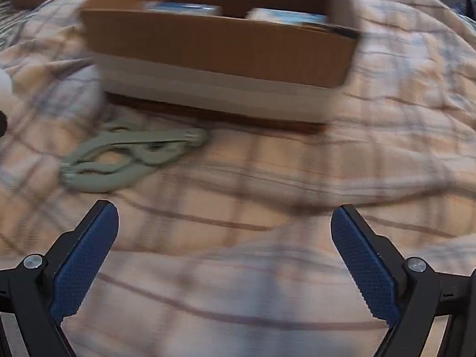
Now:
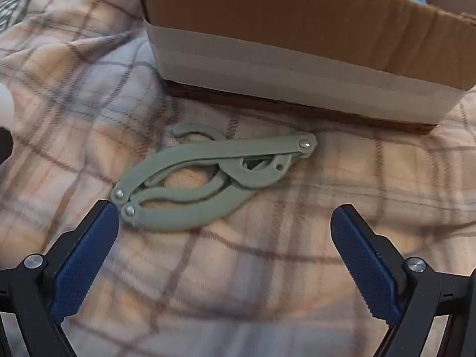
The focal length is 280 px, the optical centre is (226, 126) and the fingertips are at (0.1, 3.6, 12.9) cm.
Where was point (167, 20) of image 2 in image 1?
[105, 51]
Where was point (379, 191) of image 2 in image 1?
[244, 171]
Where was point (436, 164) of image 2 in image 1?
[312, 154]
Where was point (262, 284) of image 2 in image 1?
[146, 232]
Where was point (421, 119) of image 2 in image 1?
[303, 118]
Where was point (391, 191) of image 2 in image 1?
[257, 172]
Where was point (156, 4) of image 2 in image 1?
[96, 40]
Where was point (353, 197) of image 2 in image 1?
[221, 173]
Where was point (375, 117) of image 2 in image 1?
[261, 117]
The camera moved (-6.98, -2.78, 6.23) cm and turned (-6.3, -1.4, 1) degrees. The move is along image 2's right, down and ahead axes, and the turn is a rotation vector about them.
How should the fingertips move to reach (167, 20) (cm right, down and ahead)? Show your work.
Match in image 1: (105, 51)
Lens distortion: too large to triangulate
Estimated depth ≈ 14.1 cm
Right of the camera ≈ -3.2 cm
Down from the camera ≈ -5.7 cm
Offset = (right, down, depth) − fingertips = (-3.2, -5.7, 14.1) − (0.1, 3.6, 12.9) = (-3.3, -9.3, 1.2) cm
Between the fingers? no
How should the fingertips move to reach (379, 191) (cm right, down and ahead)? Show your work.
Match in image 1: (244, 171)
Lens distortion: too large to triangulate
Estimated depth ≈ 14.4 cm
Right of the camera ≈ 9.0 cm
Down from the camera ≈ 3.8 cm
Offset = (right, down, depth) − fingertips = (9.0, 3.8, 14.4) − (0.1, 3.6, 12.9) = (8.9, 0.2, 1.5) cm
Between the fingers? no
